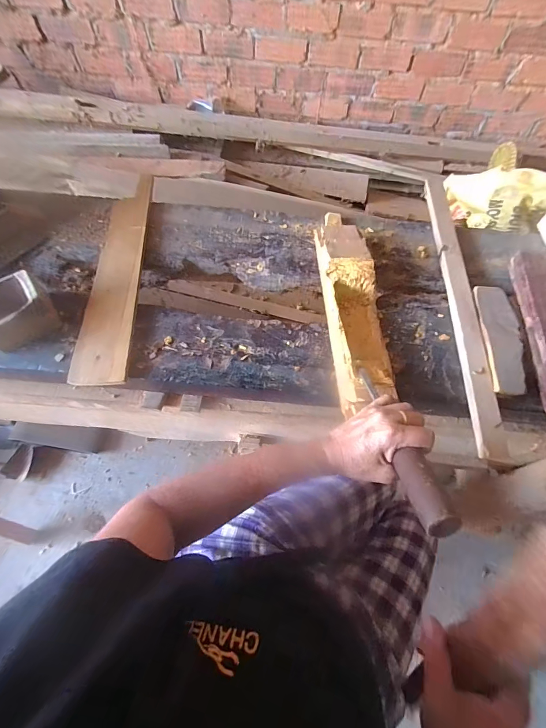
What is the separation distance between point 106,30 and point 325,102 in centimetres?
81.9

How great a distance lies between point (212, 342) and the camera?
0.57 m

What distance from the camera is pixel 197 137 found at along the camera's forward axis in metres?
1.30

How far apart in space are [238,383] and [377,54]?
1.39 meters

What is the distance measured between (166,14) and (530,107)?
4.523 feet

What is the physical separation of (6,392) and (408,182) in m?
1.53

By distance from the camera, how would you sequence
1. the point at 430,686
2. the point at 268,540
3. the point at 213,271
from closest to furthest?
the point at 430,686 → the point at 268,540 → the point at 213,271

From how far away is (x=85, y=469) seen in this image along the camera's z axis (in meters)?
1.14

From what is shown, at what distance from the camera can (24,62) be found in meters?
1.30

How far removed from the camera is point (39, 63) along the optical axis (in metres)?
1.29

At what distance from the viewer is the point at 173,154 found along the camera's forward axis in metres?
1.16

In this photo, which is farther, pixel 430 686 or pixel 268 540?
pixel 268 540

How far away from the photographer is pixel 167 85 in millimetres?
1341

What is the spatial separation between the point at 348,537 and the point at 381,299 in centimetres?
40.8

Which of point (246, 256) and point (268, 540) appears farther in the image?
point (246, 256)

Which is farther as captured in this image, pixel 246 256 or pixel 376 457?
pixel 246 256

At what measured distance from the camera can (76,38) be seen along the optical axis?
1.22 m

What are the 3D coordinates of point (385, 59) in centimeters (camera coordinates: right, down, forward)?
(40.5, -110.0, 123.8)

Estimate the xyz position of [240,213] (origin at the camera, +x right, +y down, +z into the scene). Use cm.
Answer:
(-6.6, -30.7, 70.0)

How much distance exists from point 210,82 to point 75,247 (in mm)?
1102

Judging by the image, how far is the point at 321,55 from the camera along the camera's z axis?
4.057ft

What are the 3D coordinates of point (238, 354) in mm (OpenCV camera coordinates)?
(-57, -16, 565)

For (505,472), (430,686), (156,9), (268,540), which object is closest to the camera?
(430,686)
